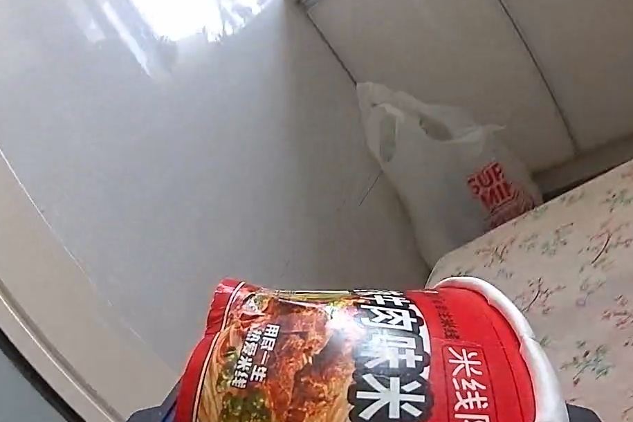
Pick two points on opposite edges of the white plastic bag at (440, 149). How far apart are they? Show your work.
Physical span ≈ 22.3 cm
Edges: (389, 178), (485, 125)
Apparent span = sqrt((485 - 389)^2 + (178 - 125)^2) = 110 px
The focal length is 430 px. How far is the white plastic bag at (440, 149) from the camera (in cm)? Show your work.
Depth = focal length * physical span / apparent span = 430 * 22.3 / 110 = 87.2 cm
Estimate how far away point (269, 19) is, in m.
0.767
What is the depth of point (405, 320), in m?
0.096
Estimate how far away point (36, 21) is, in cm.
33.8
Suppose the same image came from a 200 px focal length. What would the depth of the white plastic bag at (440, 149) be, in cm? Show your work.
Depth = focal length * physical span / apparent span = 200 * 22.3 / 110 = 40.5 cm
